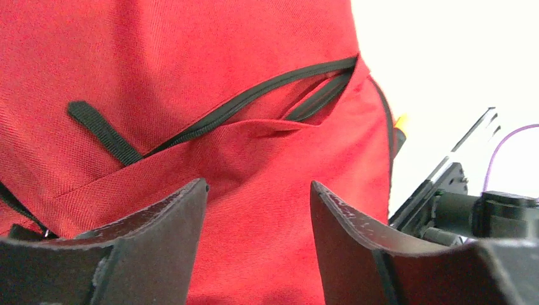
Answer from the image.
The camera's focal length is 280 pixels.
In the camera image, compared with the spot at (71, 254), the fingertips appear higher.
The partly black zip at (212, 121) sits 6.3 centimeters from the gripper's fingertips.
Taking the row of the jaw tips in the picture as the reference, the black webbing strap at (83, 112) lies above it.
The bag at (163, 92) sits 8.7 centimeters from the gripper's fingertips.
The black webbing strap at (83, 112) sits 11.1 centimeters from the gripper's fingertips.
